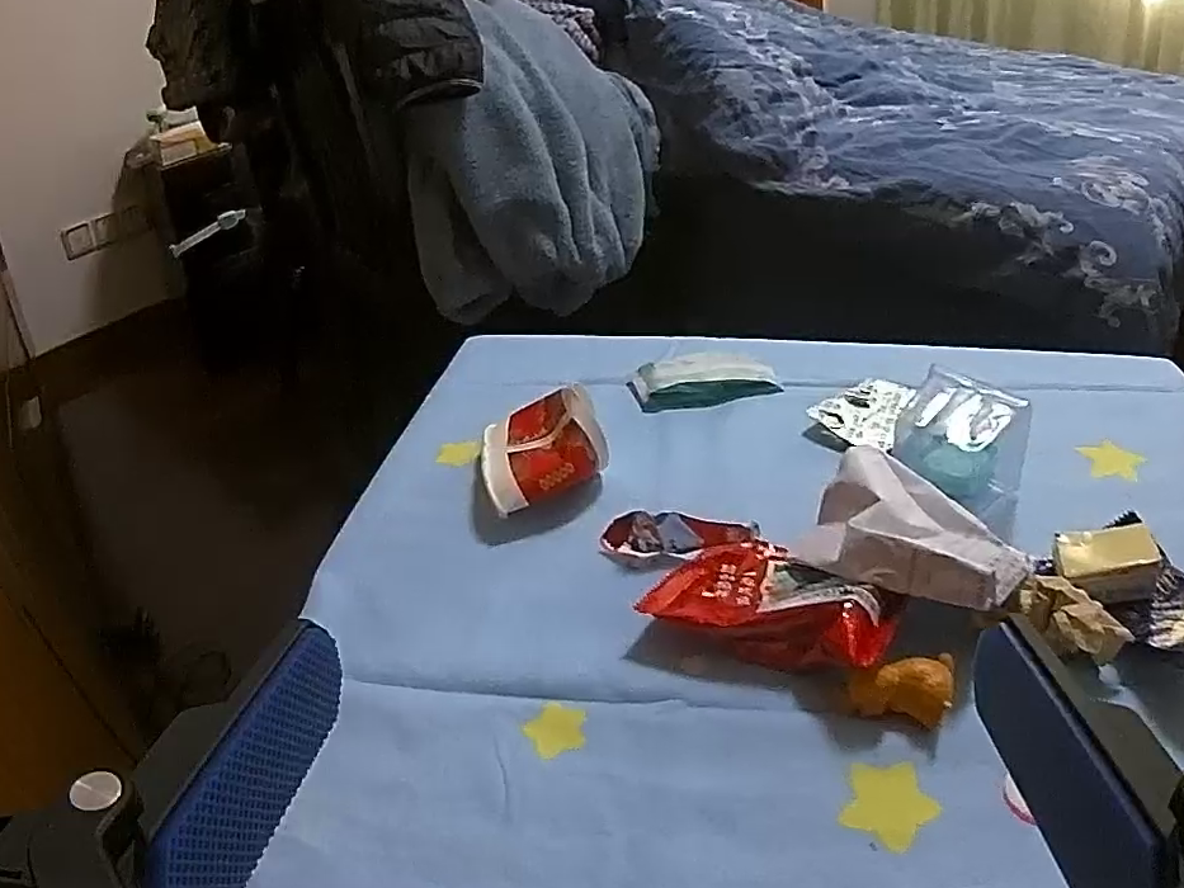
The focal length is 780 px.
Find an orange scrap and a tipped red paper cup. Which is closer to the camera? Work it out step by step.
Orange scrap: at (907, 688), depth ≈ 27.6 cm
Tipped red paper cup: at (546, 449), depth ≈ 41.0 cm
Depths: 27.6 < 41.0
Closer to the camera: orange scrap
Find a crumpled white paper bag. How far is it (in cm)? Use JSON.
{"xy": [901, 532], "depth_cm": 32.4}
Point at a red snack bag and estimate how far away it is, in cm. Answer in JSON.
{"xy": [768, 608], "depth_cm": 31.1}
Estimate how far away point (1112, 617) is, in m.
0.300
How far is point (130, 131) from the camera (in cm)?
160.3
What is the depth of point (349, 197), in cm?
88.3
